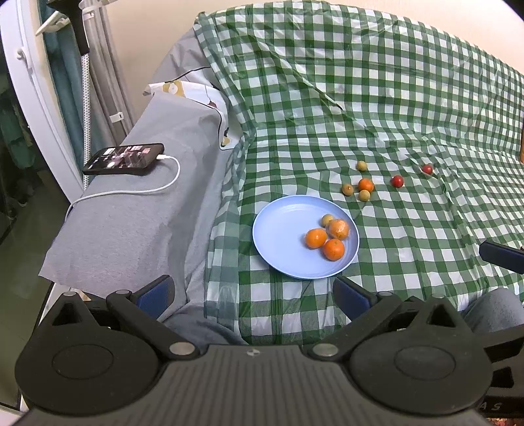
Where along the depth axis is the plate at (278, 236), counting from the camera in cm?
=> 45.3
What's the plate at (278, 236)'s width in cm?
=> 19.7
